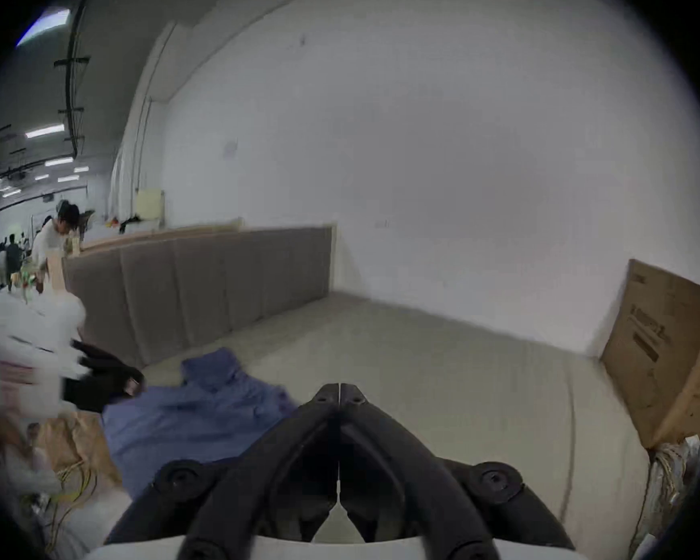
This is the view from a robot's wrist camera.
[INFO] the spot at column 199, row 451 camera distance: 11 in.
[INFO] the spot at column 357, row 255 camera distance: 47 in.
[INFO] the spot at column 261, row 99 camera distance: 52 in.
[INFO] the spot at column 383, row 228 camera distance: 43 in.
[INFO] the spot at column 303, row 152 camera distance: 49 in.
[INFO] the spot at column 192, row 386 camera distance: 16 in.
